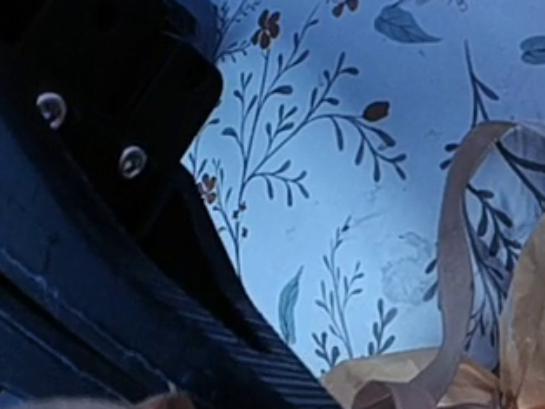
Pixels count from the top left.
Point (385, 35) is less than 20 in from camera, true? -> yes
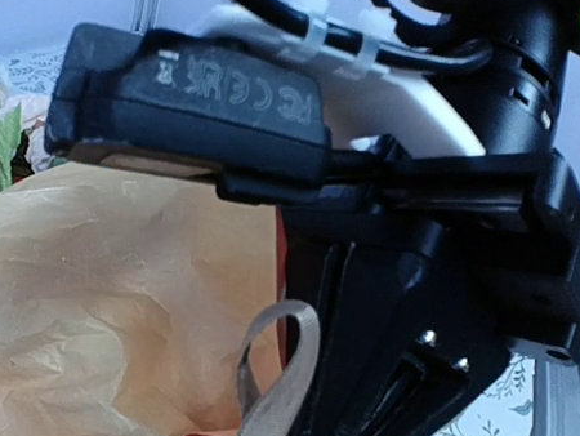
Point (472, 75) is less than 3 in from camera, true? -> no
